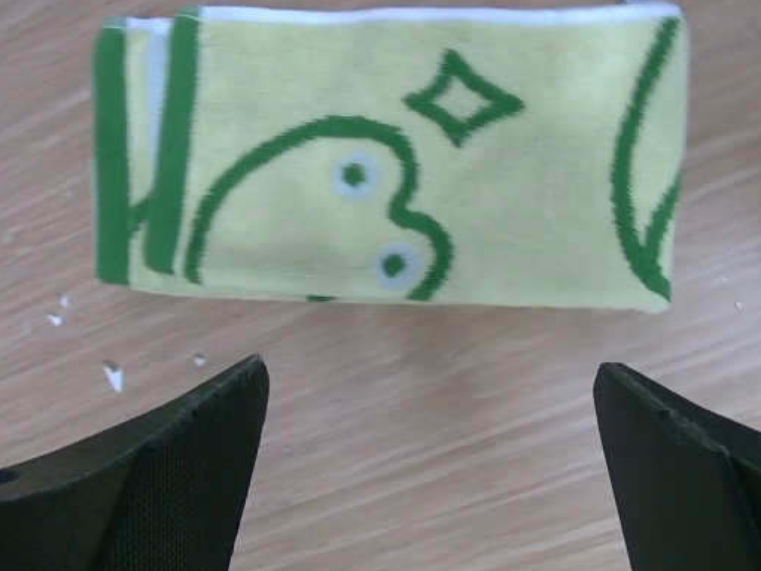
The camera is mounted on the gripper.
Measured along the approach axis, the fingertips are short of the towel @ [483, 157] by 12cm.
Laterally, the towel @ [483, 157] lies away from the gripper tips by 2cm right.
